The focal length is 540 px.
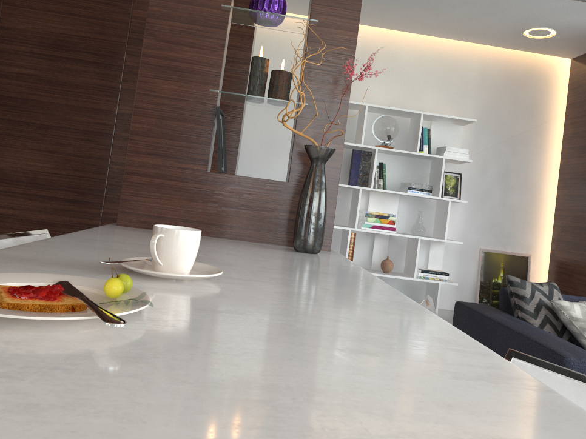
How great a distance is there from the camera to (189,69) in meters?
1.79

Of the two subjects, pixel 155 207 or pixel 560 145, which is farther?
pixel 560 145

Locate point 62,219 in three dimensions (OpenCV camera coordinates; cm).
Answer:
(-128, 0, 298)

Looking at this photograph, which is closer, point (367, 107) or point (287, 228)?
point (287, 228)

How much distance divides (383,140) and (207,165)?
10.1 ft

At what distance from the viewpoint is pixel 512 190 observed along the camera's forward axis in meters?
5.00

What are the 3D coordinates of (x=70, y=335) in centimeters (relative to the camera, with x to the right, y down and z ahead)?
(-22, 11, 55)

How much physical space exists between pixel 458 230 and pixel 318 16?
11.7 ft

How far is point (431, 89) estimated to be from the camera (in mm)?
4882

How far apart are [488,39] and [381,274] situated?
2.28 meters

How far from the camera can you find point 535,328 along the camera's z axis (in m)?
2.33

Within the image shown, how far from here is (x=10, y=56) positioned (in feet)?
9.56

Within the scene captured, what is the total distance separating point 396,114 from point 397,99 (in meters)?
0.19

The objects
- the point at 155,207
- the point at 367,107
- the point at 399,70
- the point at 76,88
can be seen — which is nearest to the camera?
the point at 155,207

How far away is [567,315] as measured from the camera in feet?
8.31

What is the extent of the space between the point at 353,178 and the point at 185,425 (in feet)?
14.1

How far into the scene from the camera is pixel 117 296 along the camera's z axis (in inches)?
26.4

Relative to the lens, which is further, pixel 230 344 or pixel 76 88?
pixel 76 88

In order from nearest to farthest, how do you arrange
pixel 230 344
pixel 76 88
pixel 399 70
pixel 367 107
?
1. pixel 230 344
2. pixel 76 88
3. pixel 367 107
4. pixel 399 70

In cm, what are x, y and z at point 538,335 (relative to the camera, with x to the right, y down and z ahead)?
(99, 46, 219)

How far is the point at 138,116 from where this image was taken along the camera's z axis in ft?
5.85

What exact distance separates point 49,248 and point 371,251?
4.00 meters

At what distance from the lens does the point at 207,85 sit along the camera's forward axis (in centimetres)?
180
